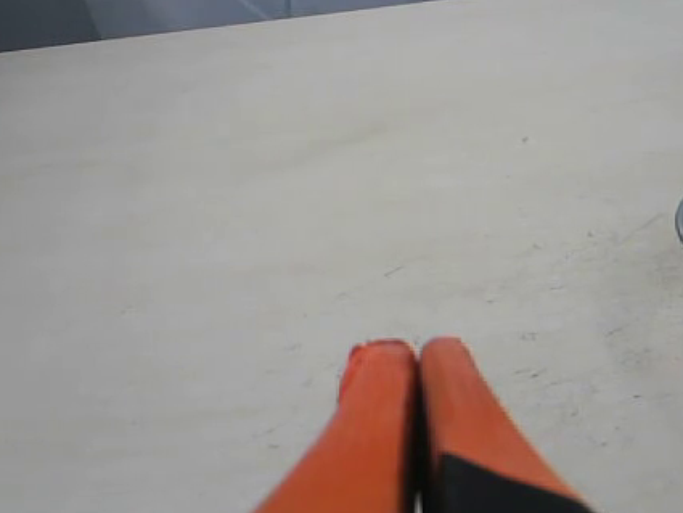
**depth of the spot at pixel (675, 267)**
Depth: 14.3 inches.

**From where this photo was taken, how far away is the spot at pixel (410, 108)?**
Its depth is about 20.3 inches.

**Which is farther from the spot the photo was taken from, the spot at pixel (286, 259) or the spot at pixel (460, 441)?**
The spot at pixel (286, 259) is farther.

**how far away is the spot at pixel (265, 24) from the spot at pixel (410, 108)**
About 8.2 inches, straight-line.

